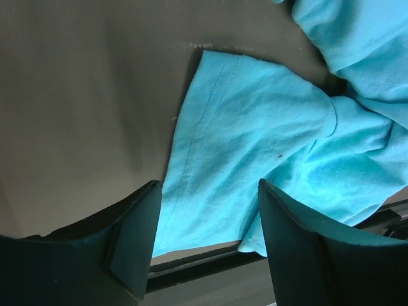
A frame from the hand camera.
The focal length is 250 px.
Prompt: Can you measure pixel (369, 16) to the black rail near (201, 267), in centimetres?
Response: The vector from pixel (369, 16) to the black rail near (201, 267) has a length of 25.1 centimetres.

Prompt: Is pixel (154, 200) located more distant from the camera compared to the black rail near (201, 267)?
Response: no

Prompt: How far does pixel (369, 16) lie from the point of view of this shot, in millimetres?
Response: From where the picture was taken, pixel (369, 16) is about 129 millimetres away.

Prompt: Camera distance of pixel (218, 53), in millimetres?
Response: Seen from the camera, pixel (218, 53) lies at a depth of 134 millimetres.

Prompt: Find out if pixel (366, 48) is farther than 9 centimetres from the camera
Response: yes

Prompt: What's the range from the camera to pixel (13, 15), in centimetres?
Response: The camera is separated from pixel (13, 15) by 9.9 centimetres.

